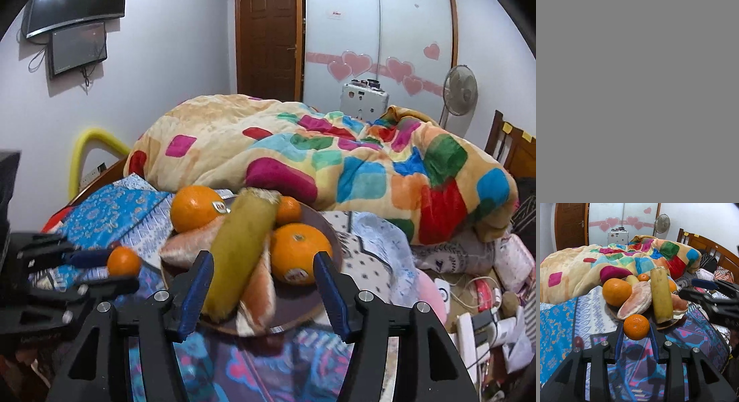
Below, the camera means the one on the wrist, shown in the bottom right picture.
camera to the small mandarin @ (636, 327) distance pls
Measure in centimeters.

~10.7 cm

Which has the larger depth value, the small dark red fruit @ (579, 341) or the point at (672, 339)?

the point at (672, 339)

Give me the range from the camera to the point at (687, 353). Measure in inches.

~2.6 in

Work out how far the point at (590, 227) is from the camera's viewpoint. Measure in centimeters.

~117.1 cm

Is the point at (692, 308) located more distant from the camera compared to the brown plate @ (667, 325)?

yes

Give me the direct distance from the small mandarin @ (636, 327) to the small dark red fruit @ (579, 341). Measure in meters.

~0.119 m

